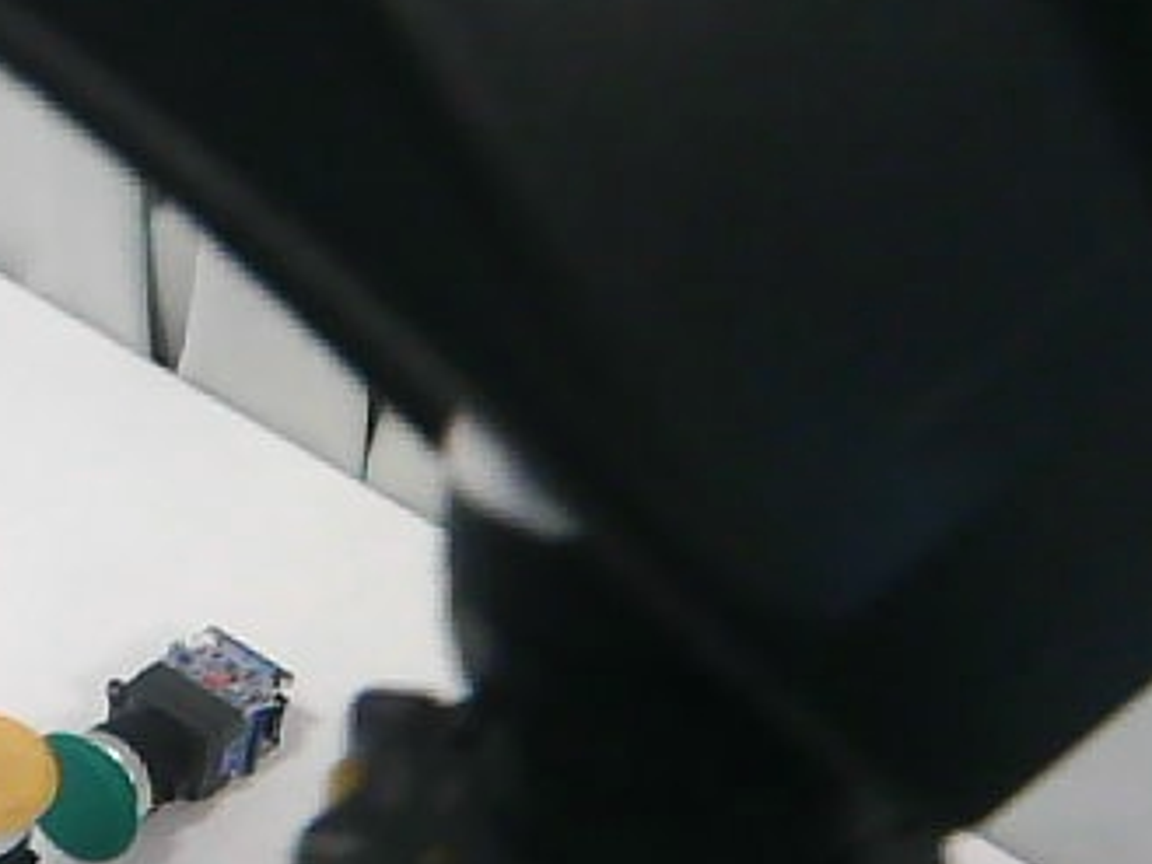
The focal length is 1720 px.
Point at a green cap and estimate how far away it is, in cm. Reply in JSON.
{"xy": [96, 813], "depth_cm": 47.7}
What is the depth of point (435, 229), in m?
0.06
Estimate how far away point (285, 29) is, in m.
0.05
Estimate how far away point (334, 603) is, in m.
0.59
